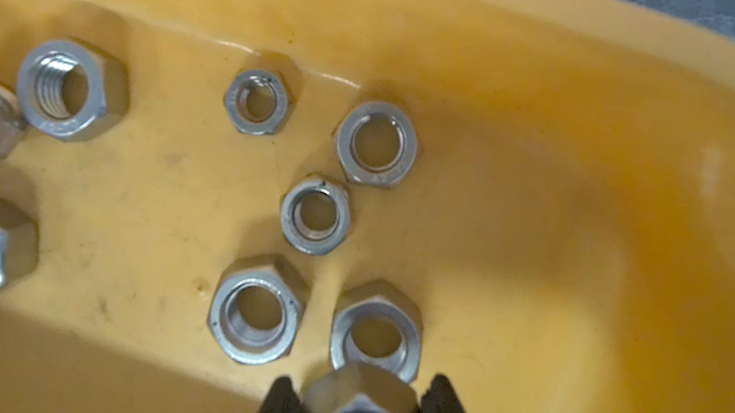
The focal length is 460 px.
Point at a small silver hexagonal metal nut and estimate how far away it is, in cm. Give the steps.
Position in the image: (375, 301)
Edge pixels: (333, 318), (421, 336)
Size in the image = √((421 − 333)² + (336 − 318)²) = 90 px
True size ≈ 2.3 cm
Distance from the camera = focal length × true size ÷ size in the image = 460 × 2.3 ÷ 90 = 11.8 cm
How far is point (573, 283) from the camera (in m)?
0.12
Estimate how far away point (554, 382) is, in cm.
12.4
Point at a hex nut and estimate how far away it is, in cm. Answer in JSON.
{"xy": [68, 55], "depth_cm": 12.0}
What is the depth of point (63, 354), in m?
0.13
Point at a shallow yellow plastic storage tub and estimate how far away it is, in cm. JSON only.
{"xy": [643, 233], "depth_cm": 11.3}
